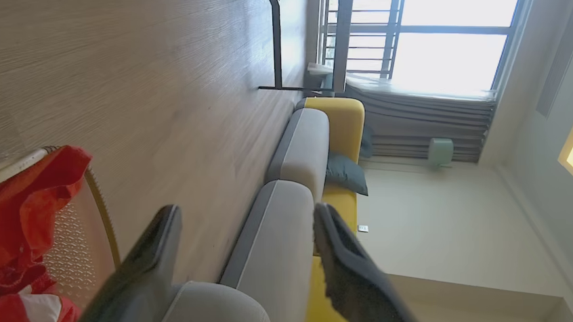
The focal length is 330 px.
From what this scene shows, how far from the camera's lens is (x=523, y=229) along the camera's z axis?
9.663ft

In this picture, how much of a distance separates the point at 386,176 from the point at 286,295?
259.5cm

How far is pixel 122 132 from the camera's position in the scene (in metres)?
0.706

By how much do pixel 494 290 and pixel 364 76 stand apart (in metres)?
2.380

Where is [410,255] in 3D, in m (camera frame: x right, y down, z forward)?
(0.958, 0.739, 2.638)

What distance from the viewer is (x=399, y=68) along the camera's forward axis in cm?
366.5

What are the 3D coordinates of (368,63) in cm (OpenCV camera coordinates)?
(87.8, -105.5, 372.3)

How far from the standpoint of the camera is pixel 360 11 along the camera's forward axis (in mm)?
3471

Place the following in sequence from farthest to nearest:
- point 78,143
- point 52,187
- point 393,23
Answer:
point 393,23
point 78,143
point 52,187

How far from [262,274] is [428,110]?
2.946 meters

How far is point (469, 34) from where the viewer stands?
3.370 metres

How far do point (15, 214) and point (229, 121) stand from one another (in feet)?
3.497

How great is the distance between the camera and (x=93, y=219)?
44.6 centimetres

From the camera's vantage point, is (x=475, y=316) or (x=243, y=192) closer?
(x=243, y=192)

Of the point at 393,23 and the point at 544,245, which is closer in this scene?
the point at 544,245

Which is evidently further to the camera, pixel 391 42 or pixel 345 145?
pixel 391 42

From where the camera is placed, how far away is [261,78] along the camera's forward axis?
6.153ft

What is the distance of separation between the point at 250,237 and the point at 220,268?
21.7cm

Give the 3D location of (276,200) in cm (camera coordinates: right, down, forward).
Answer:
(-6.3, 21.5, 178.5)

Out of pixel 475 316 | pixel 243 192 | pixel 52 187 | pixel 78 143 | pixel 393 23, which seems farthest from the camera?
pixel 393 23

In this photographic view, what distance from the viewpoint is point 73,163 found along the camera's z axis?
358 mm

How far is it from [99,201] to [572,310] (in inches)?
119.14

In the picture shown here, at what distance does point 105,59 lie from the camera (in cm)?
63.9
